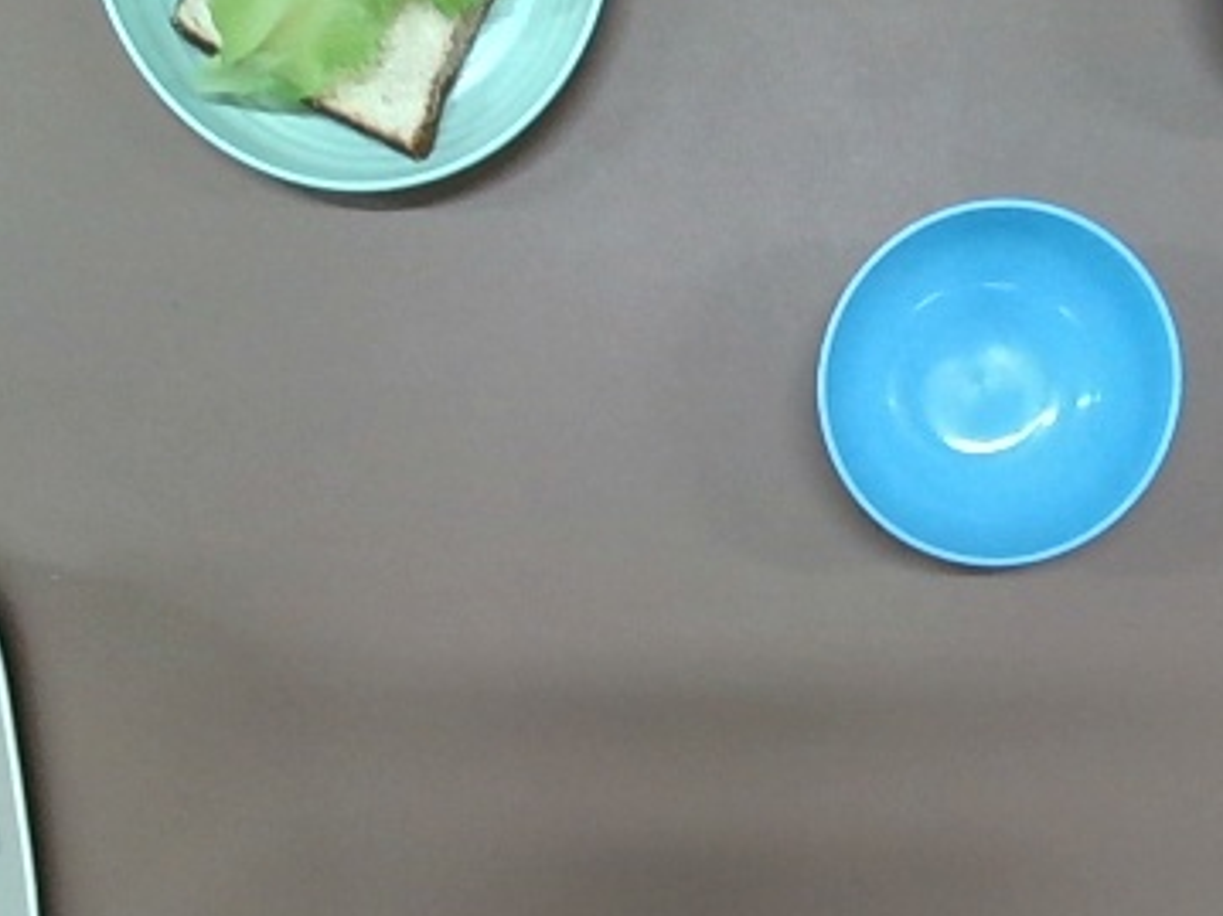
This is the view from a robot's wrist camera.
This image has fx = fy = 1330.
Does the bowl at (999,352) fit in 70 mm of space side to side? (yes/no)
No
